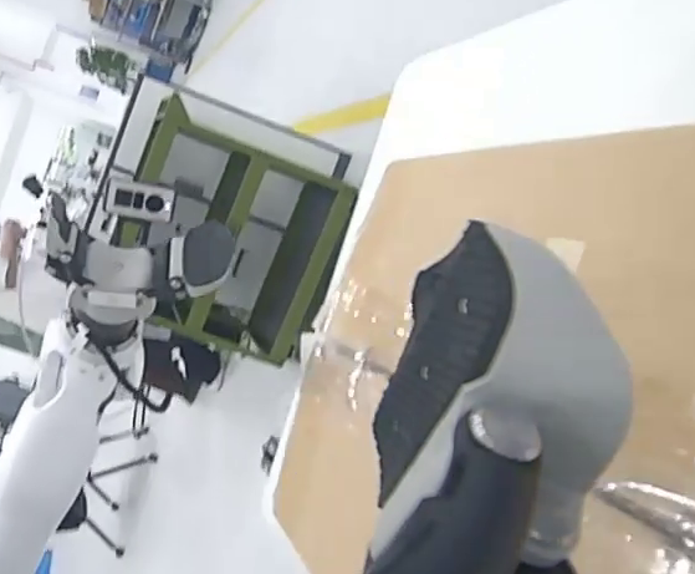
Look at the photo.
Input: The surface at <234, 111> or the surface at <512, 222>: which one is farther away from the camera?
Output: The farther one is the surface at <234, 111>.
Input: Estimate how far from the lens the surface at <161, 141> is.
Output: The camera is 1.70 m from the surface at <161, 141>.
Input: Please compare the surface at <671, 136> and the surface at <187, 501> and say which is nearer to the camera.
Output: The surface at <671, 136> is closer to the camera.
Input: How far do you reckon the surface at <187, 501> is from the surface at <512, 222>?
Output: About 2.72 m.
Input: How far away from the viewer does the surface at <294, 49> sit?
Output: 3.38 m from the camera.
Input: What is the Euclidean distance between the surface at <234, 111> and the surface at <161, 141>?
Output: That's roughly 0.29 m.
